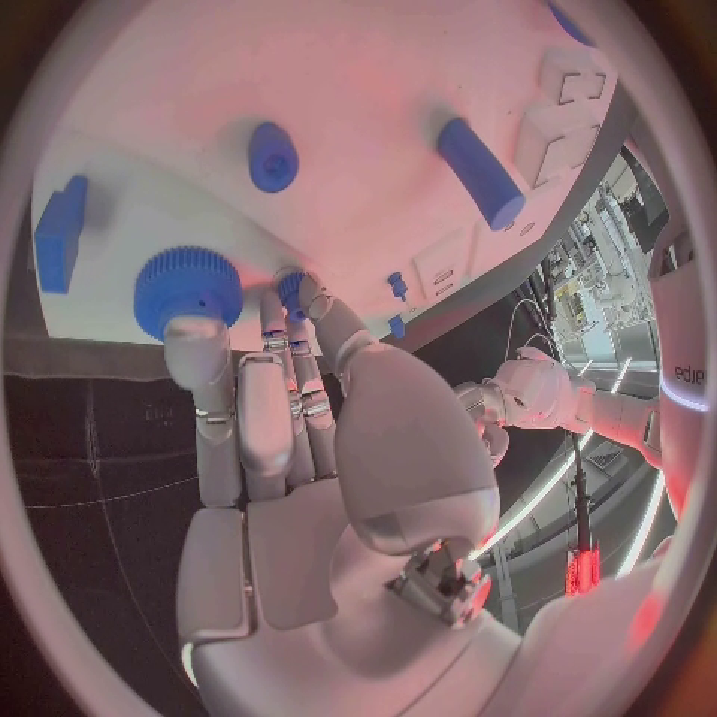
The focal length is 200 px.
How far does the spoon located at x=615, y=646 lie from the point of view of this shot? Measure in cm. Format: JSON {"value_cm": null}
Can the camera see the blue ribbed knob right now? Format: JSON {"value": true}
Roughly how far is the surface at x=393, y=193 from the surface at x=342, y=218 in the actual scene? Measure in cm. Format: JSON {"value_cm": 2.9}
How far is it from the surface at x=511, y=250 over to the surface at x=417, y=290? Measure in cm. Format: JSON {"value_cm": 15.7}
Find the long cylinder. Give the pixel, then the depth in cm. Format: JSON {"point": [480, 171], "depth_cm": 5.3}
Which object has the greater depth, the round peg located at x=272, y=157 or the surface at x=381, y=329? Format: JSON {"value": "surface at x=381, y=329"}
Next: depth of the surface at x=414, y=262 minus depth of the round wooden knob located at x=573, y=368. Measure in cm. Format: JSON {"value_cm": null}
